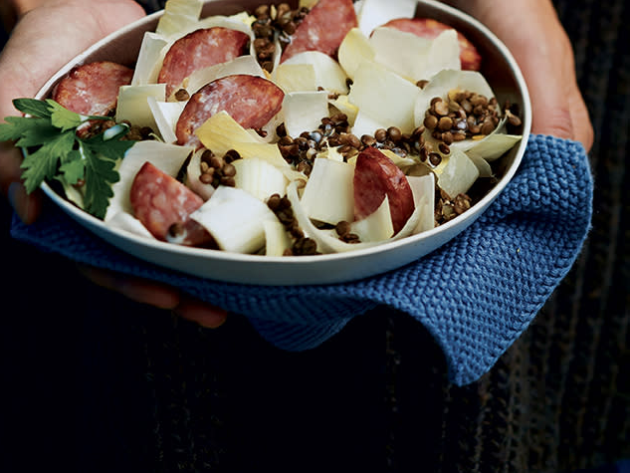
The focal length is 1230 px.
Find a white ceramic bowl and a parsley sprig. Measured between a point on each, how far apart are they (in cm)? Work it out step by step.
White ceramic bowl: at (307, 265), depth ≈ 54.8 cm
Parsley sprig: at (65, 150), depth ≈ 58.9 cm
Difference across the image ≈ 12.6 cm
Depth difference = 58.9 - 54.8 = 4.1 cm
Distance = sqrt(difference across the image^2 + depth difference^2) = sqrt(12.6^2 + 4.1^2) = 13.3 cm
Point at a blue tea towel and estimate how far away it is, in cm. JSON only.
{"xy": [430, 286], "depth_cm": 58.0}
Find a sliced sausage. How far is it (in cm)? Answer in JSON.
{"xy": [232, 102], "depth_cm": 62.2}
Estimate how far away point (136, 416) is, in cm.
73.2
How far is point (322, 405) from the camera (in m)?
0.78
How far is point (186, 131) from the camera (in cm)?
61.9
